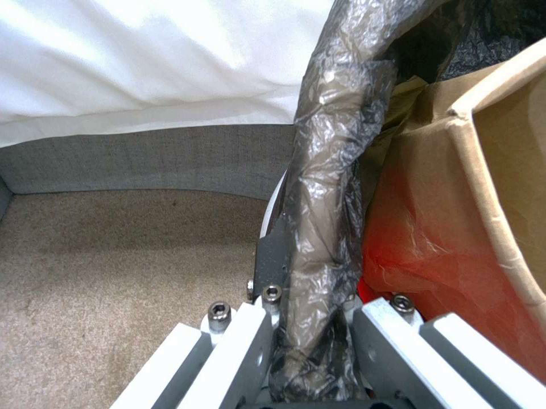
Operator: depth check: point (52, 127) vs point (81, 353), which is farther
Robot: point (81, 353)
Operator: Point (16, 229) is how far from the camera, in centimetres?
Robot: 54.3
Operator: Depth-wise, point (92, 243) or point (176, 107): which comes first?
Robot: point (176, 107)
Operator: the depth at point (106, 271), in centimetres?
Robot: 52.3
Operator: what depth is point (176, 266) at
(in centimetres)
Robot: 54.3
